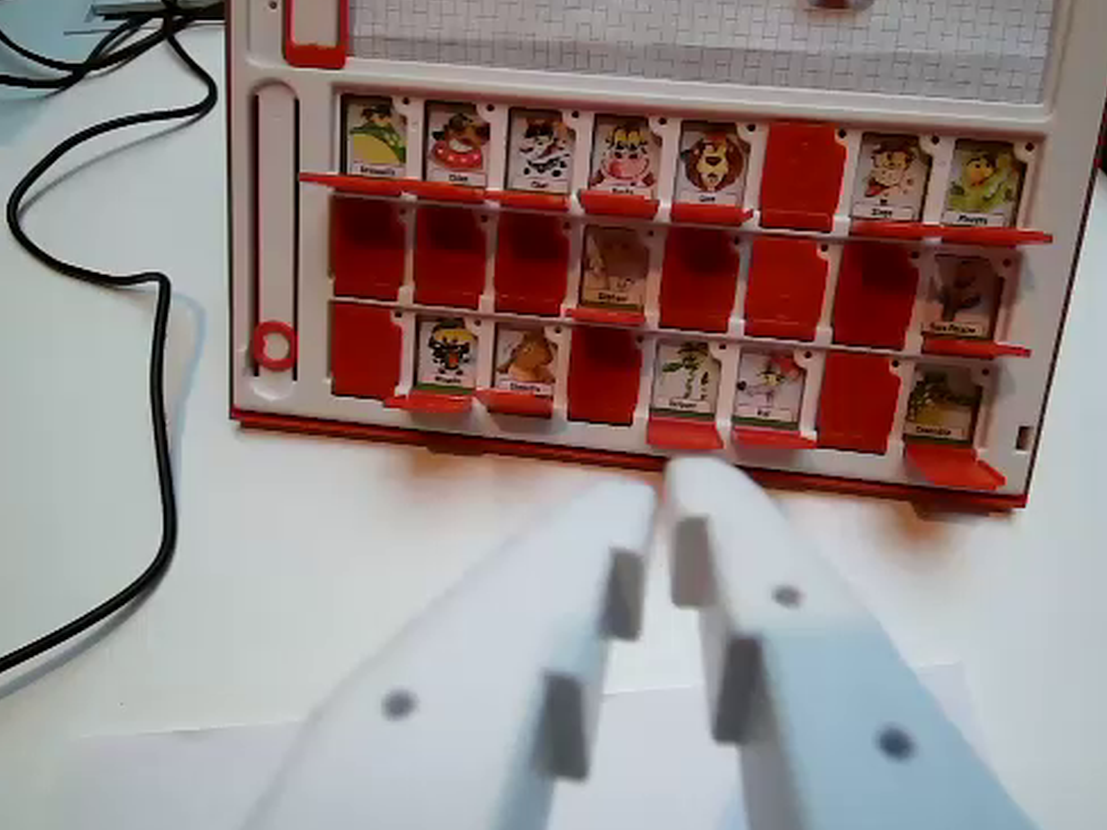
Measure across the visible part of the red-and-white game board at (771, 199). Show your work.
Actual span: about 30.7 cm
Opposite edges: (230, 199), (1089, 199)
Apparent span = 1089 - 230 = 859 px
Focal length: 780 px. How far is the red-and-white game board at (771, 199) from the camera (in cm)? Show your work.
Distance from the camera = focal length * actual span / apparent span = 780 * 30.7 / 859 = 27.9 cm
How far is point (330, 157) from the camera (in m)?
0.292
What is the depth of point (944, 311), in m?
0.286
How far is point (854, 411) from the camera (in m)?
0.293
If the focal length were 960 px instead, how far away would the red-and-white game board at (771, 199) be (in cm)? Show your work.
Distance from the camera = focal length * actual span / apparent span = 960 * 30.7 / 859 = 34.3 cm
